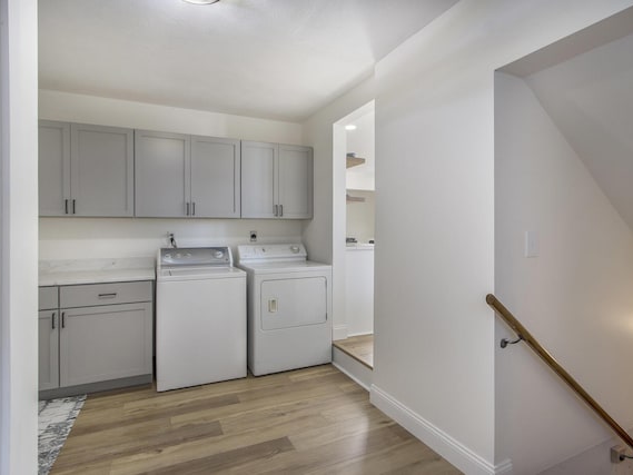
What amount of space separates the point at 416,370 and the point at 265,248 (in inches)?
76.5

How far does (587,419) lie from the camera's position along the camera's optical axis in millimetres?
2001

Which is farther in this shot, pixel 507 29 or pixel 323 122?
pixel 323 122

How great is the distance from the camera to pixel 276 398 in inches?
98.6

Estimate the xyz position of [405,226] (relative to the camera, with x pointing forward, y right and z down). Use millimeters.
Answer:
(2128, 555, -70)

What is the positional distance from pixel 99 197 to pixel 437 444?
9.88ft

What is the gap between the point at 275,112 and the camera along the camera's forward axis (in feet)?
11.3

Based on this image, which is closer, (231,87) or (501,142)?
(501,142)

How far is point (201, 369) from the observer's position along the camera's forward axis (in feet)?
8.87

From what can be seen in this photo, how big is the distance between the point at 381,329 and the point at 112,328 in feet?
6.64

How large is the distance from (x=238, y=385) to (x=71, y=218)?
2.06m

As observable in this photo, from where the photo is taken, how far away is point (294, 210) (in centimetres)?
349

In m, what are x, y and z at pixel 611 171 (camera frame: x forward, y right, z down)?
(1.92, 1.64, -0.37)

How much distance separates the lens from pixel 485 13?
1639 mm

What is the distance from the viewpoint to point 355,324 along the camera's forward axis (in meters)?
3.42

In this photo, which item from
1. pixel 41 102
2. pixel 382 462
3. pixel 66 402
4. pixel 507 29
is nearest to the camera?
pixel 507 29

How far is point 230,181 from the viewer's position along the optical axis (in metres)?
3.21

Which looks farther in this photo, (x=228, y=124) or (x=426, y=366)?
(x=228, y=124)

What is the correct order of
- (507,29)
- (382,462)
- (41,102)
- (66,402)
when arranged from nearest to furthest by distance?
(507,29), (382,462), (66,402), (41,102)

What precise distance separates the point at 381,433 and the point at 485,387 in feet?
2.55

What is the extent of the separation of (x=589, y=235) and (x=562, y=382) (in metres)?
0.84

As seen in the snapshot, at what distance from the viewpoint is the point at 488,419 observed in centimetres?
162

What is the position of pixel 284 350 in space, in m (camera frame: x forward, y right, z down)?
(2.96, -0.29, 1.00)
